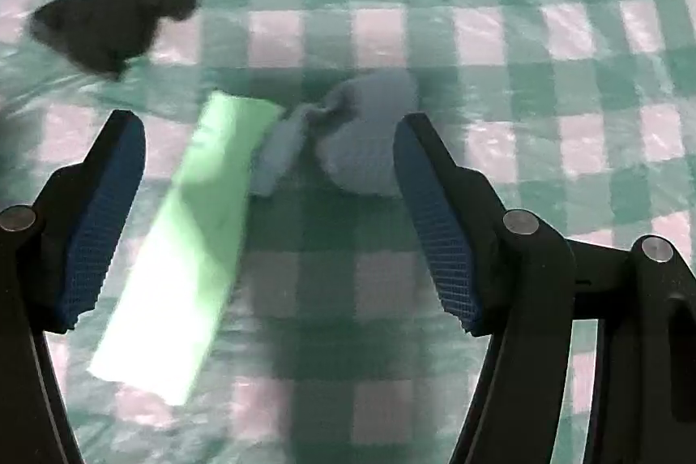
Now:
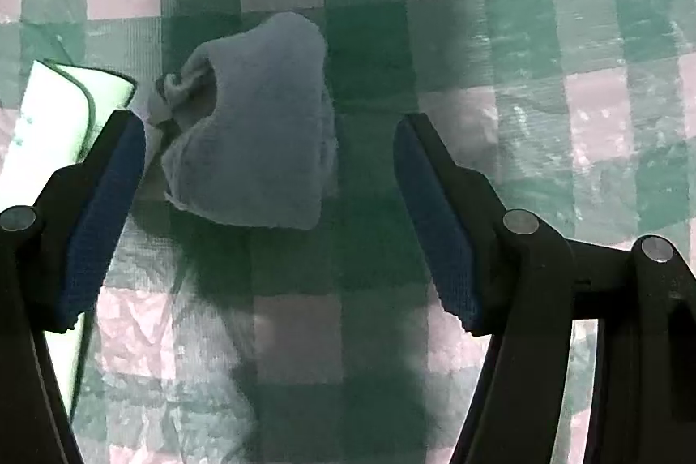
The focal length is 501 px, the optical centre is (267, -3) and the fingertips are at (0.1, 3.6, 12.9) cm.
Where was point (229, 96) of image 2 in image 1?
[361, 116]
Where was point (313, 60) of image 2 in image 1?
[409, 93]
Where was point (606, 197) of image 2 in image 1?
[589, 198]
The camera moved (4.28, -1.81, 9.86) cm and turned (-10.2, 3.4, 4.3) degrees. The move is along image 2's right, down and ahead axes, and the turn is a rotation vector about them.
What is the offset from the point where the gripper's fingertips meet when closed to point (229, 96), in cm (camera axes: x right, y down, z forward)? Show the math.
In image 1: (361, 116)
Lens distortion: small
Corrected for the turn = (361, 116) rotated by (10.2, -3.4, -4.3) degrees = (334, 18)
Disparity in x = 334 - 229 = 105 px
Pixels from centre = 334 - 267 = 67 px
Depth = (focal length * move right - pixels from centre * move ahead) / disparity = (501 * 4.28 - 67 * 9.86) / 105 = (2144.28 - 660.62) / 105 = 1483.66 / 105 = 14.1 cm
Right of the camera = (x - centre x) * depth / focal length = (229 - 267) * 14.1 / 501 = -1.1 cm
Down from the camera = (y - centre y) * depth / focal length = (96 - (-3)) * 14.1 / 501 = 2.8 cm
Offset = (right, down, depth) - fingertips = (-1.1, 2.8, 14.1) - (0.1, 3.6, 12.9) = (-1.2, -0.8, 1.2) cm
Is that point where the fingertips would close? maybe
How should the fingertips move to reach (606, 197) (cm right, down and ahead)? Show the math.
In image 1: (589, 198)
Lens distortion: significant, but it mostly cancels in the depth
Corrected for the turn = (589, 198) rotated by (10.2, -3.4, -4.3) degrees = (544, 74)
Disparity in y = 74 - 197 = -123 px
Pixels from centre = 74 - (-3) = 77 px
Depth = (focal length * move down - pixels from centre * move ahead) / disparity = (501 * (-1.81) - 77 * 9.86) / (-123) = (-906.81 - 759.22) / (-123) = -1666.03 / (-123) = 13.5 cm
Right of the camera: about 11.9 cm
Down from the camera: about 6.9 cm
Offset = (right, down, depth) - fingertips = (11.9, 6.9, 13.5) - (0.1, 3.6, 12.9) = (11.8, 3.3, 0.6) cm
Is that point where the fingertips would close? no
